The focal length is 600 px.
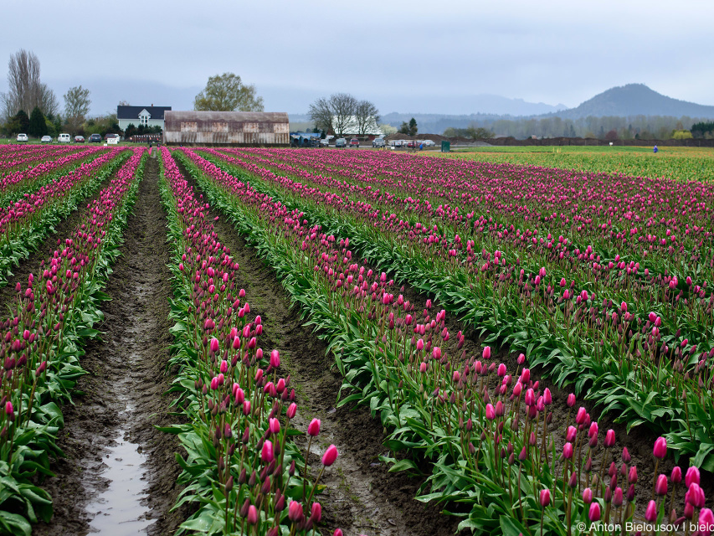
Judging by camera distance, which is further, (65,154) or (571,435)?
(65,154)

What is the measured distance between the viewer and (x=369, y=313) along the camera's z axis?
268 inches

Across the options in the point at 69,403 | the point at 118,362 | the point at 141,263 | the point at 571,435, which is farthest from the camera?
the point at 141,263

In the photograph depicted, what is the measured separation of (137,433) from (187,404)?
57 cm

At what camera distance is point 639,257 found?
1053 centimetres

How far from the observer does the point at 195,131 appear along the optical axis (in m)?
80.3

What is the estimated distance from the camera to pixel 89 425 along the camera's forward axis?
6.03 meters

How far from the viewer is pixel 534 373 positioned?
7275 millimetres

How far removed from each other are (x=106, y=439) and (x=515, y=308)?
5.17m

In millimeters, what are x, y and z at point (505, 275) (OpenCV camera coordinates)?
(1961, 94, 7831)

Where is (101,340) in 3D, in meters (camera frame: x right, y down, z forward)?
(-3.45, 0.98, 8.13)

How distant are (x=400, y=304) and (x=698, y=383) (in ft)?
9.31

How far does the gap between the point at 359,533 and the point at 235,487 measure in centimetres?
103

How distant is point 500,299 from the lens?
8198 mm

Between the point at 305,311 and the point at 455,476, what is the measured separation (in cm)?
482

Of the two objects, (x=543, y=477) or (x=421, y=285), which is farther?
(x=421, y=285)

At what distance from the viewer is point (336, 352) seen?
730 centimetres

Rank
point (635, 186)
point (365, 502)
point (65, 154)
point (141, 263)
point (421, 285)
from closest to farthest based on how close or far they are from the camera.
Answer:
1. point (365, 502)
2. point (421, 285)
3. point (141, 263)
4. point (635, 186)
5. point (65, 154)

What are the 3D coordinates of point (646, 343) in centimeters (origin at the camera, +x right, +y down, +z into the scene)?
(280, 73, 569)

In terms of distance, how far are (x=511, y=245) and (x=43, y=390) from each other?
8.25 m

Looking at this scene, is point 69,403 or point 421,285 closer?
point 69,403

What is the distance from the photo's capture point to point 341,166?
3475cm

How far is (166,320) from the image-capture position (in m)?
9.13
